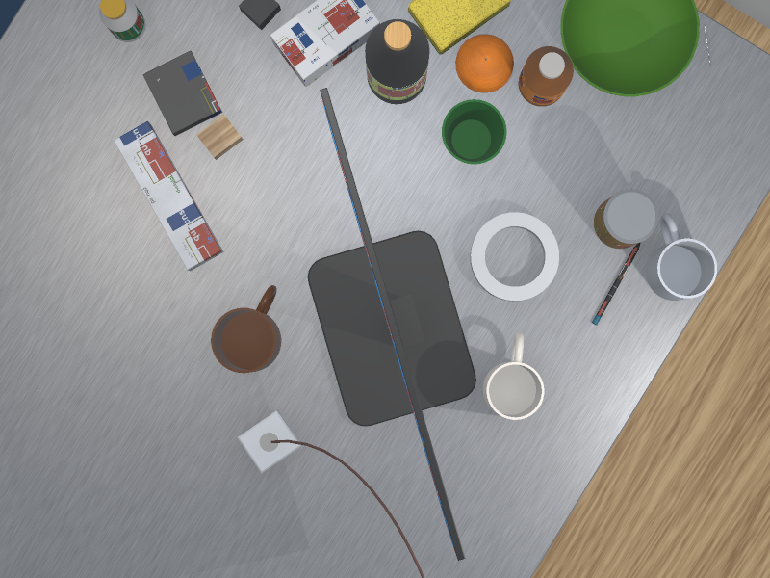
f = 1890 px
What's the range from the camera to the mug @ (514, 386) (m)? Leave out the unit. 2.38
Compute the depth of the spot at pixel (391, 55) in camera coordinates. Report lengths in m. Leave out the unit. 2.16
i need the depth for the block @ (219, 137)
Report lengths in m. Leave out the unit. 2.37
Let me check the distance from the bottle @ (122, 19) to the bowl @ (629, 42). Report lengths in m. Leave out the unit. 0.64
What's the distance to the spot at pixel (135, 24) from the camera position (m)? Leave out the unit. 2.33
